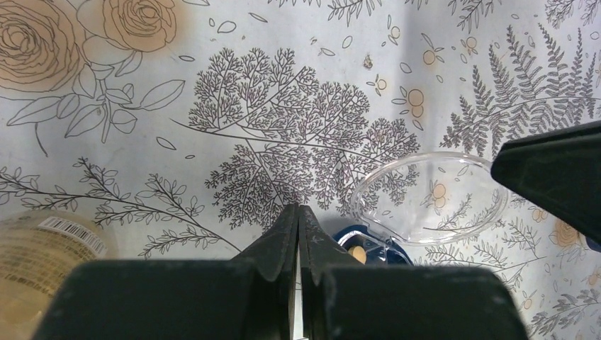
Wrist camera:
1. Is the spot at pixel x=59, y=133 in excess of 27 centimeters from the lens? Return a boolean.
False
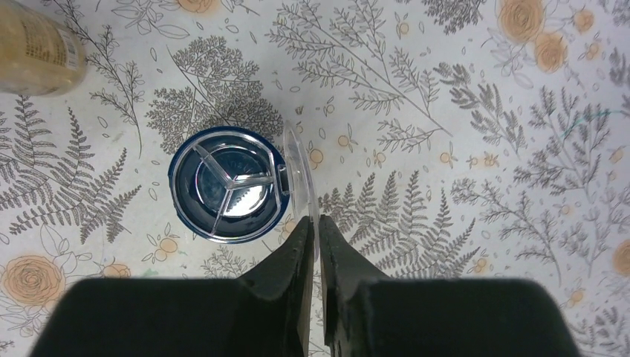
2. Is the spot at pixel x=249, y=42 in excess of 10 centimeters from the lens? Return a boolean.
True
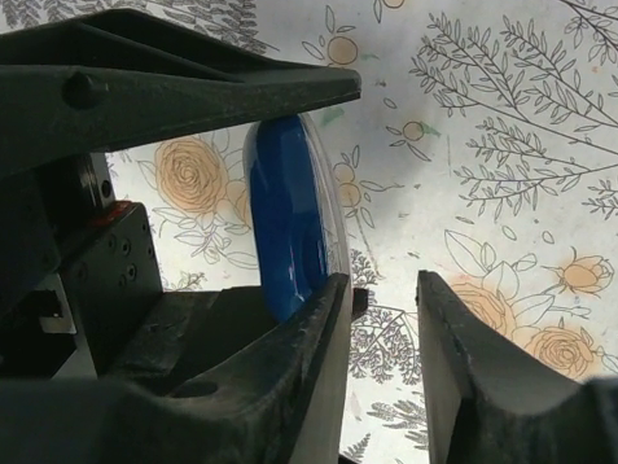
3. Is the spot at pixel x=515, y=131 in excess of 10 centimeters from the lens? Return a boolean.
True
